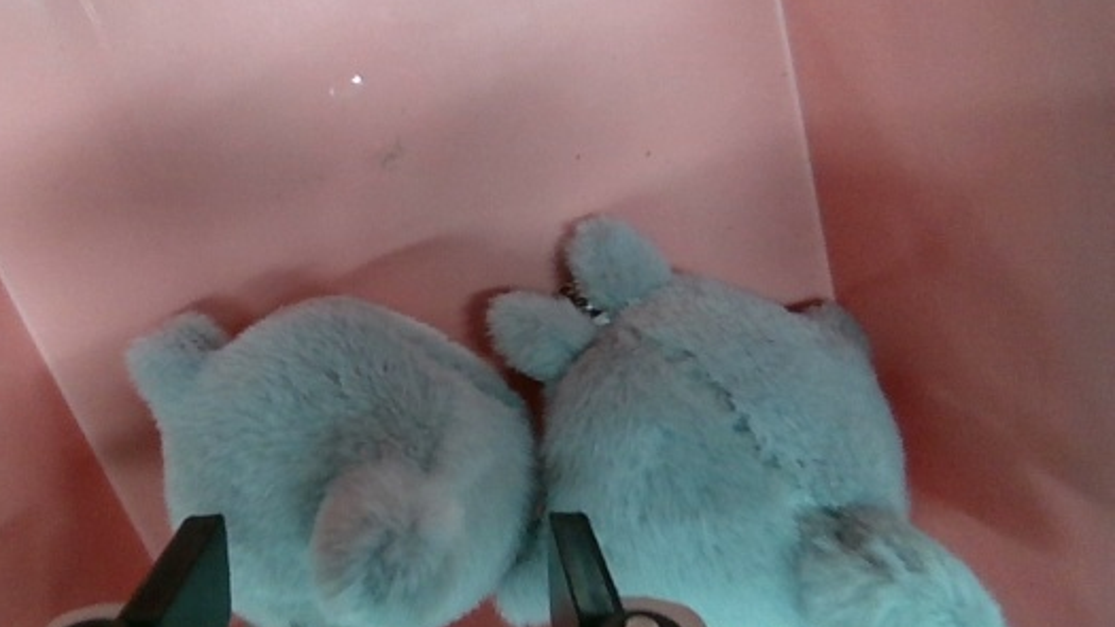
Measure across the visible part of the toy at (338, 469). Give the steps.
Real size ≈ 8.5 cm
Endpoints: (173, 516), (525, 416)
Apparent size = √((525 − 173)² + (516 − 416)²) = 366 px
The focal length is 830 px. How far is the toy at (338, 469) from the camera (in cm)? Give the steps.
Depth = focal length × real size ÷ apparent size = 830 × 8.5 ÷ 366 = 19.3 cm
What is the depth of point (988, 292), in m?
0.161
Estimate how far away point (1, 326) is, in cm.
22.3
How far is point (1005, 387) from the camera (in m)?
0.165
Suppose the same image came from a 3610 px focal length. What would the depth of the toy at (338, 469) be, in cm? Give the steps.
Depth = focal length × real size ÷ apparent size = 3610 × 8.5 ÷ 366 = 83.8 cm
